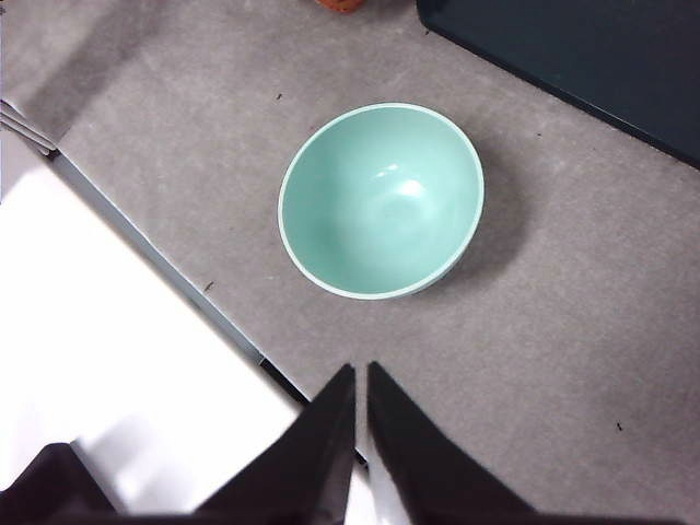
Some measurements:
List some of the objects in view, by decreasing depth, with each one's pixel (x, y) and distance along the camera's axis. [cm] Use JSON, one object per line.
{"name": "mint green bowl", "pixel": [382, 200], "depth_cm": 33.6}
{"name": "black tray", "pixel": [633, 66], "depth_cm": 31.2}

